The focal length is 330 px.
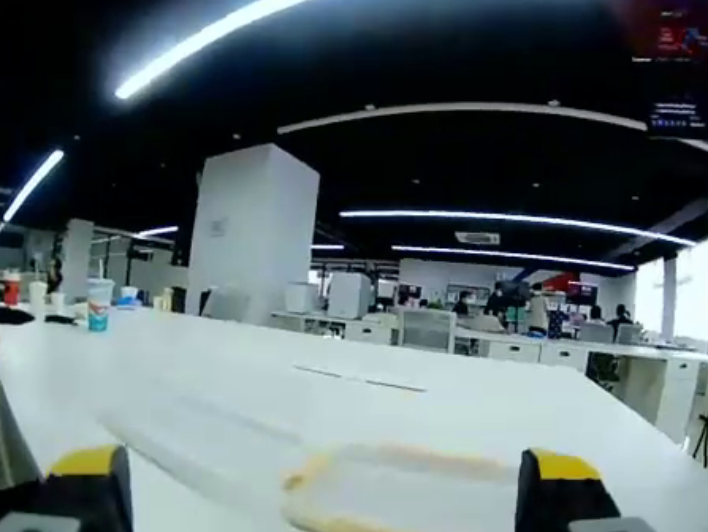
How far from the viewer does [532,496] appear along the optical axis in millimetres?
68

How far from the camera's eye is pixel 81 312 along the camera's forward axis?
996 mm

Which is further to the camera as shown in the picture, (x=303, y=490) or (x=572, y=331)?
(x=572, y=331)

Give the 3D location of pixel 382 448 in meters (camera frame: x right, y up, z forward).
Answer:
(0.033, -0.187, 0.307)

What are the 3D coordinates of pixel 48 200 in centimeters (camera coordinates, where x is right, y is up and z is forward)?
(-549.7, 148.2, 413.2)

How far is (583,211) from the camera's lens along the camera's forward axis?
4114mm

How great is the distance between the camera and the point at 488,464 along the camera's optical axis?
26.5 centimetres

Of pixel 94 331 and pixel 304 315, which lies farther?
pixel 304 315

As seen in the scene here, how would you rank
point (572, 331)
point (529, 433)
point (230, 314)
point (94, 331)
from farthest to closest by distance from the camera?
point (572, 331) > point (230, 314) > point (94, 331) > point (529, 433)

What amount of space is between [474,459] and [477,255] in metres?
5.636

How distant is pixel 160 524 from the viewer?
13.2 centimetres

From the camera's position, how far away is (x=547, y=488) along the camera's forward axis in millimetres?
66

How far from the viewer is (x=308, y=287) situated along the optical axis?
307.0 centimetres

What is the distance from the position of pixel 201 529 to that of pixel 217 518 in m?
0.017

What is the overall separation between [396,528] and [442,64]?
9.134 ft

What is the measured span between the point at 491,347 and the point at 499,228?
12.480ft

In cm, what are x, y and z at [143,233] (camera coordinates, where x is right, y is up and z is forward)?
(-361.3, 67.4, 496.7)

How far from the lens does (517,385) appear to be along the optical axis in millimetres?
666

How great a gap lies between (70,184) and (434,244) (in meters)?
6.364

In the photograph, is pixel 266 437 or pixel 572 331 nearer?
pixel 266 437

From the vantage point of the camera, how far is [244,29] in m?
1.917

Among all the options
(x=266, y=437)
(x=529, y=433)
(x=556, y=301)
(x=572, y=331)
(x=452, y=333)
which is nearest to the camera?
(x=266, y=437)

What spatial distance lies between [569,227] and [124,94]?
19.869 feet
